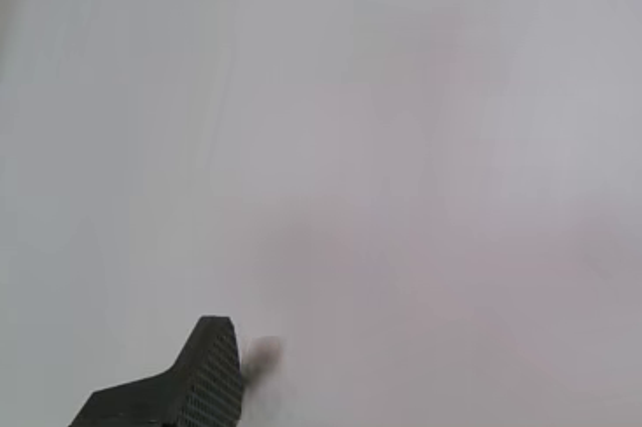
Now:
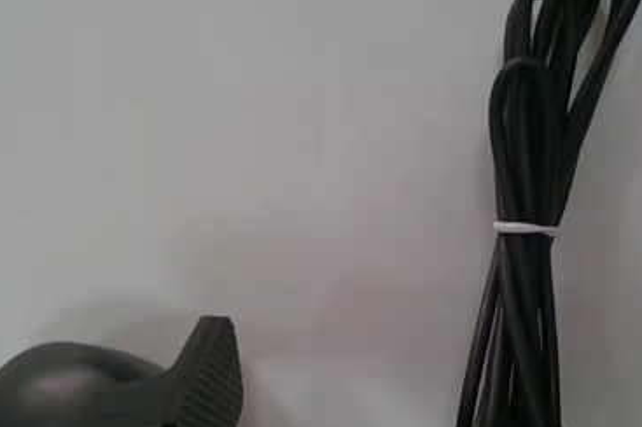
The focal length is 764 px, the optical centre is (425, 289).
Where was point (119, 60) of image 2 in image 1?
out of view
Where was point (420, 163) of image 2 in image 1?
out of view
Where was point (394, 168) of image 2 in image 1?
out of view
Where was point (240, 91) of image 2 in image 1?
out of view
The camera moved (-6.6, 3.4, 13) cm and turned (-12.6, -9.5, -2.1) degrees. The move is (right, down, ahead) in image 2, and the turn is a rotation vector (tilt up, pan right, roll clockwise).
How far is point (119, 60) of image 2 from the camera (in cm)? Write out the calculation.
Same point in image 1: out of view, so can't triangulate
Depth by eye ≈ 17.9 cm
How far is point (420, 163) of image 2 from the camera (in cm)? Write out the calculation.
Same point in image 1: out of view, so can't triangulate
Depth by eye ≈ 16.7 cm
